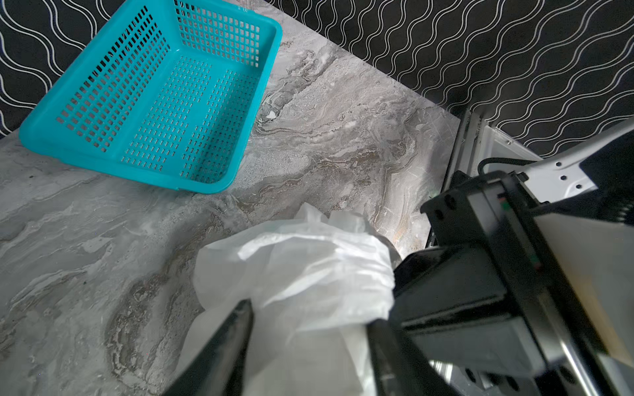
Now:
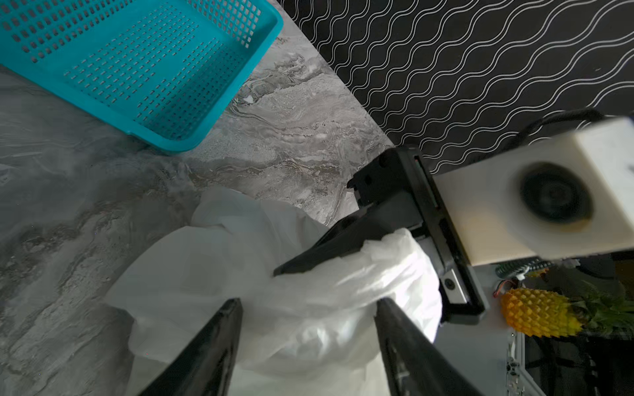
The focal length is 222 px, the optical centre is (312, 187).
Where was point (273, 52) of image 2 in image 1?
[282, 60]
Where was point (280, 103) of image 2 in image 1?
[301, 107]
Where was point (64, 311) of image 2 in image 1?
[173, 342]
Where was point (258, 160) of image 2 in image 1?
[293, 171]
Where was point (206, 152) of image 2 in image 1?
[246, 179]
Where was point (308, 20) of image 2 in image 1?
[309, 10]
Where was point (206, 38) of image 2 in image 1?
[221, 73]
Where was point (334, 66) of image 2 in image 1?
[347, 46]
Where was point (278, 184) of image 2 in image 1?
[319, 188]
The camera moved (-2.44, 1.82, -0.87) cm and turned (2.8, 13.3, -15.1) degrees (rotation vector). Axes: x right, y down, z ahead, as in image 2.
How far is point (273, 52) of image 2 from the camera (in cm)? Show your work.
Same point in image 1: (282, 60)
Lens distortion: small, but non-square pixels can throw off triangulation
Estimated depth ≈ 53.6 cm
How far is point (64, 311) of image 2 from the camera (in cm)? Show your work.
Same point in image 1: (173, 342)
Lens distortion: small, but non-square pixels can throw off triangulation
Estimated depth ≈ 24.8 cm
